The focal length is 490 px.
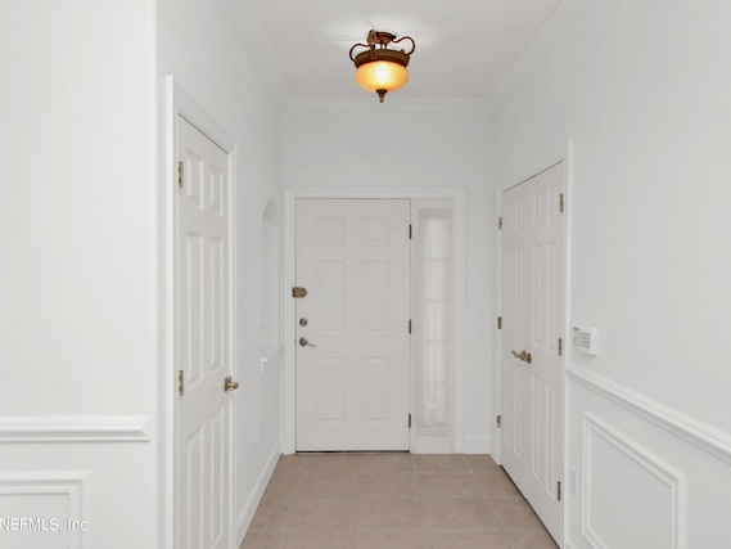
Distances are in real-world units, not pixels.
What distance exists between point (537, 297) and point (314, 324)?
1770 millimetres

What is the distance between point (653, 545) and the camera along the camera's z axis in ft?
5.82

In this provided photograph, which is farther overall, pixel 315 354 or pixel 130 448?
pixel 315 354

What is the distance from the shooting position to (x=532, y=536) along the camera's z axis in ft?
8.96

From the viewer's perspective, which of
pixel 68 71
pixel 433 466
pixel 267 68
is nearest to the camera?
pixel 68 71

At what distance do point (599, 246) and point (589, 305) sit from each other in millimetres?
285

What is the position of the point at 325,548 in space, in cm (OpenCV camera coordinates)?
(-21, 144, 259)

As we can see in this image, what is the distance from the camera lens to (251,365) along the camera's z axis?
2889 mm

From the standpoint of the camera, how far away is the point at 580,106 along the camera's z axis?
240cm

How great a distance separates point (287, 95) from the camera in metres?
3.68

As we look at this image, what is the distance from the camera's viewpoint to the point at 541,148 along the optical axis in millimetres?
2897

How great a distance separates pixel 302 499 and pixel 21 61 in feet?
8.98

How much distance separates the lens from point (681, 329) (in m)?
1.62

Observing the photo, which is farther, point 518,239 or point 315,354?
point 315,354

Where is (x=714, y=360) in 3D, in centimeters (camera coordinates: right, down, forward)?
(102, 25, 145)

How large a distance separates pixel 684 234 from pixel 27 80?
84.0 inches

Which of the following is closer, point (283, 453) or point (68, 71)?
point (68, 71)

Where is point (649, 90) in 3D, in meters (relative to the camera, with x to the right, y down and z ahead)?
(1.04, -0.67, 1.82)

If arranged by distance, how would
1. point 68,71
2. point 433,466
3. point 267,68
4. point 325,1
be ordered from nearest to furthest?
point 68,71 → point 325,1 → point 267,68 → point 433,466

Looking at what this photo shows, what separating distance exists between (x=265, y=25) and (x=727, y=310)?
8.01ft

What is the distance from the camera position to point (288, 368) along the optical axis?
3925mm

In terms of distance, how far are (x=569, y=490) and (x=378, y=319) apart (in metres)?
1.89

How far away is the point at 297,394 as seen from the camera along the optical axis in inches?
156
